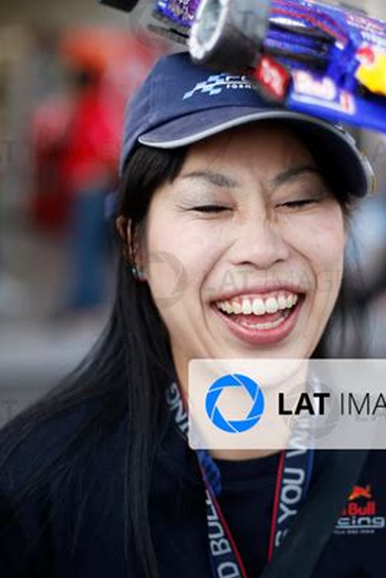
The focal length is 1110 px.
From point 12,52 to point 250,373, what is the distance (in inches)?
448

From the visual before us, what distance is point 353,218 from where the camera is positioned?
192 cm

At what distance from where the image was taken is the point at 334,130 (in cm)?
149

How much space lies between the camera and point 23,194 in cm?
1263

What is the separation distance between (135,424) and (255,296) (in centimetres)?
28

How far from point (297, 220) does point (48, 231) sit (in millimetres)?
10493

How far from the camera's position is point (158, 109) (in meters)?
1.53

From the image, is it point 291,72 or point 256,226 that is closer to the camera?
point 291,72

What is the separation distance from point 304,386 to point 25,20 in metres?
10.0

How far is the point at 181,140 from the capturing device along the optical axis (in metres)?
1.45

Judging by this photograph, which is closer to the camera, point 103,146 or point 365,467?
point 365,467

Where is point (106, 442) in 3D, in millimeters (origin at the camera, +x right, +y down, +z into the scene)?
(-126, 224, 1642)

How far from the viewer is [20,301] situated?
823 cm

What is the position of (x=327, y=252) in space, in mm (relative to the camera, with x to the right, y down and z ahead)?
(191, -52, 1571)

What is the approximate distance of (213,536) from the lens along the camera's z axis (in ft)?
5.20

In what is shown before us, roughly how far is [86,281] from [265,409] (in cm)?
583

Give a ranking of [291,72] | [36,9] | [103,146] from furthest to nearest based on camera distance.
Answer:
[36,9], [103,146], [291,72]

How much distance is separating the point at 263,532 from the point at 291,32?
0.74 m

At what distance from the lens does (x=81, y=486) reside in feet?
5.24

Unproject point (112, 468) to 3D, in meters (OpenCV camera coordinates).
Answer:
(-0.12, 0.26, 1.62)

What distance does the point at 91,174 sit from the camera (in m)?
7.03

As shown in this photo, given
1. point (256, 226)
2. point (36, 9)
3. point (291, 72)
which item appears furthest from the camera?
point (36, 9)

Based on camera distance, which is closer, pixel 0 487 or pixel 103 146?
pixel 0 487
